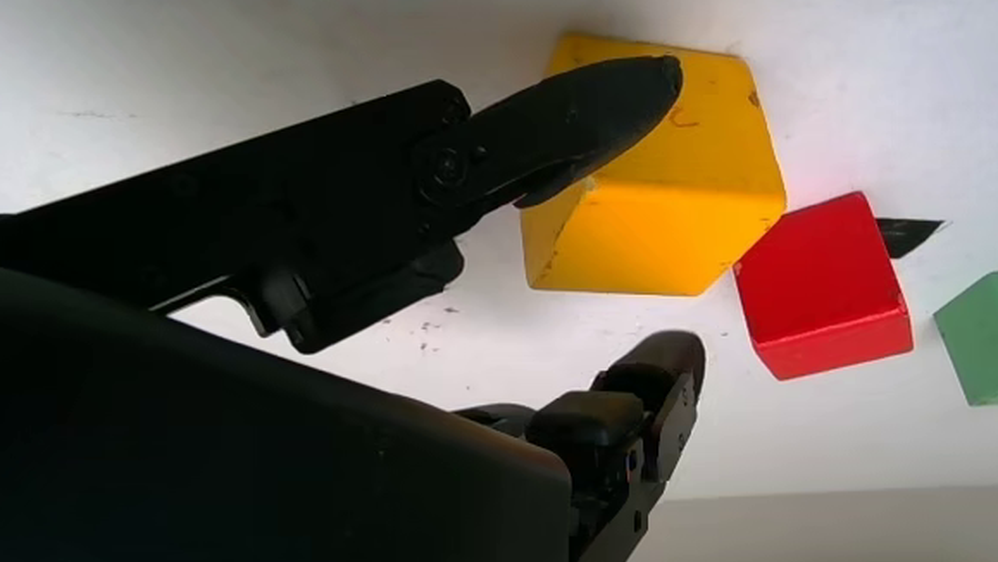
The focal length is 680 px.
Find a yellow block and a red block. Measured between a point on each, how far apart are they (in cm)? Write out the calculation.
Yellow block: at (667, 214), depth ≈ 14.9 cm
Red block: at (821, 297), depth ≈ 22.1 cm
Difference in the image plane ≈ 7.0 cm
Depth difference = 22.1 - 14.9 = 7.2 cm
Total distance = sqrt(difference in the image plane^2 + depth difference^2) = sqrt(7.0^2 + 7.2^2) = 10.0 cm
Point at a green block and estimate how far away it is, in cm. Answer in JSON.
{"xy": [993, 326], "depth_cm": 29.5}
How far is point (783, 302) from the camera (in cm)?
22.5
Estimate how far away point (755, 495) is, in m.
0.821
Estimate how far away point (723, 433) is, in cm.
52.6
